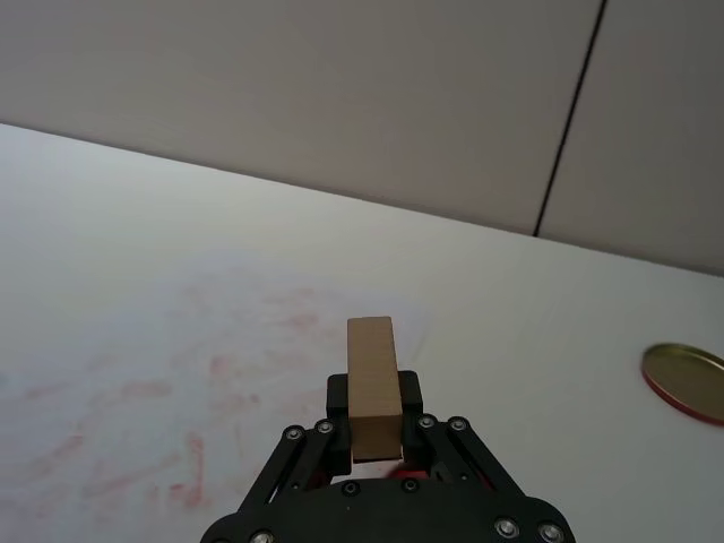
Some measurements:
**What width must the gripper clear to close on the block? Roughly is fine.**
2 centimeters

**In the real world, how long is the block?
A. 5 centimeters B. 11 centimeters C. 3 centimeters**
A

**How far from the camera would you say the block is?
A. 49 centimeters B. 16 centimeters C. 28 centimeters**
B

